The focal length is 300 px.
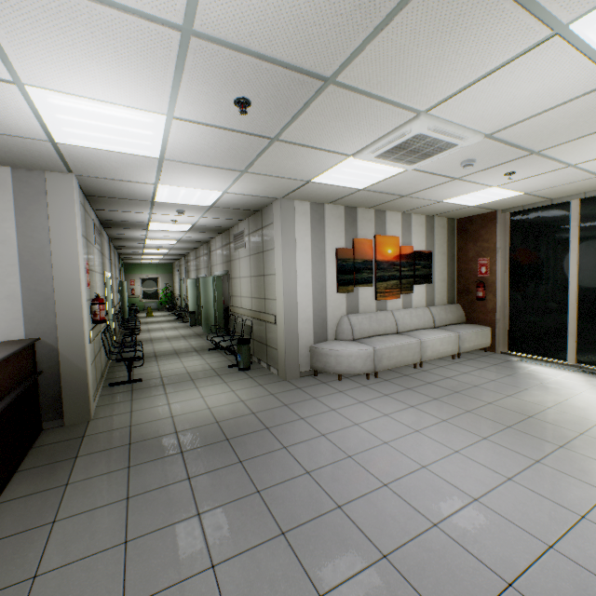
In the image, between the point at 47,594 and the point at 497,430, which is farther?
the point at 497,430

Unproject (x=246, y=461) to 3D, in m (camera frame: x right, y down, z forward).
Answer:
(-0.53, 1.67, 3.04)

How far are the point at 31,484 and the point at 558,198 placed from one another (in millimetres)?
8964

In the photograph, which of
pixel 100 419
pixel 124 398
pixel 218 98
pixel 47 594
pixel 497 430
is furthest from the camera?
pixel 124 398

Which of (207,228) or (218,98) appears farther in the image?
(207,228)

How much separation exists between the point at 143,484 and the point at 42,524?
0.71m

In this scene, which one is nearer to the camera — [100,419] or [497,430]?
[497,430]

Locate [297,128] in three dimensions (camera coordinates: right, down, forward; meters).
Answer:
(0.00, -1.64, 2.89)

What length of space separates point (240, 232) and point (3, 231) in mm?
4404

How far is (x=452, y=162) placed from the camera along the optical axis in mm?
3854

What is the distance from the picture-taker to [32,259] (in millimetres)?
3738

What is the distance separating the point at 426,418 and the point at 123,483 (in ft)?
11.3

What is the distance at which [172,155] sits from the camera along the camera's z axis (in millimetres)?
3410

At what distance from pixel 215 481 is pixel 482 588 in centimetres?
209

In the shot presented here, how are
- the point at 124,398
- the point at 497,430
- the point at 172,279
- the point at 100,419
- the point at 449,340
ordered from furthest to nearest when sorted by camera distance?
the point at 172,279 > the point at 449,340 > the point at 124,398 > the point at 100,419 > the point at 497,430

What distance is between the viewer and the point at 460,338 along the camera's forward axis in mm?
6504

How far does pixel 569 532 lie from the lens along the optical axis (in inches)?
82.7

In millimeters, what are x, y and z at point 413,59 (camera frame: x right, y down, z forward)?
(775, -1609, 2008)

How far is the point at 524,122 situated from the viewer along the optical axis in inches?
114

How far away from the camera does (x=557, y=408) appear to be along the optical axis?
4.03 m

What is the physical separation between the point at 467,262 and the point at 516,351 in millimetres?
2340

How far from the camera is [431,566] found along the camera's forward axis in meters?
1.88

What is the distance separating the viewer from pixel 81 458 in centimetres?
318
